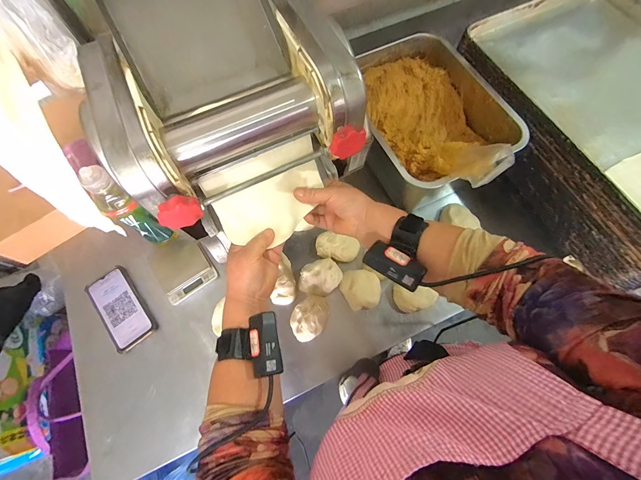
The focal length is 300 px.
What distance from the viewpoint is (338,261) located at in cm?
60.1

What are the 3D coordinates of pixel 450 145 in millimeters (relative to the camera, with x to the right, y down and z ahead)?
(256, -186, 583)

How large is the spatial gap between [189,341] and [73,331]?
0.226m

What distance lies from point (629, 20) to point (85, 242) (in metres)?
1.292

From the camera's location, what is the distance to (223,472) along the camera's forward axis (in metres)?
0.290

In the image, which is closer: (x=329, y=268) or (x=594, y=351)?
(x=594, y=351)

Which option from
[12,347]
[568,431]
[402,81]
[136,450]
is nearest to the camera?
[568,431]

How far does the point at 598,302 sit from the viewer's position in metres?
0.249

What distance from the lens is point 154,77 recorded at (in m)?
0.369

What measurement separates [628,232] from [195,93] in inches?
27.69

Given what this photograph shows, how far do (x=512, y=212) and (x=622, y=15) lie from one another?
504 mm

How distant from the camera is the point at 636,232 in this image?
0.479 meters

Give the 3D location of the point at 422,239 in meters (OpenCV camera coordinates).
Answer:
(0.126, 0.000, 0.363)

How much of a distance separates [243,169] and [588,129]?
642mm

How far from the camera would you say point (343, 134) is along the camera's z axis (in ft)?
1.101

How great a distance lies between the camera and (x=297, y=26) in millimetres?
348

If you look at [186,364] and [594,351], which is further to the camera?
[186,364]

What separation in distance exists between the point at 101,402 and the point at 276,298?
356 mm

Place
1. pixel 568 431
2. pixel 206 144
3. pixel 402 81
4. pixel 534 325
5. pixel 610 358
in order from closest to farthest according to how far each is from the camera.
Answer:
pixel 568 431
pixel 610 358
pixel 534 325
pixel 206 144
pixel 402 81

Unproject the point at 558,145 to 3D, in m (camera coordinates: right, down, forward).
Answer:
(0.430, -0.170, 0.533)

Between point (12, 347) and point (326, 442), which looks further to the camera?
point (12, 347)

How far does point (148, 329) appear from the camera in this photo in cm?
57.8

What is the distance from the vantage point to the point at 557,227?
599 mm
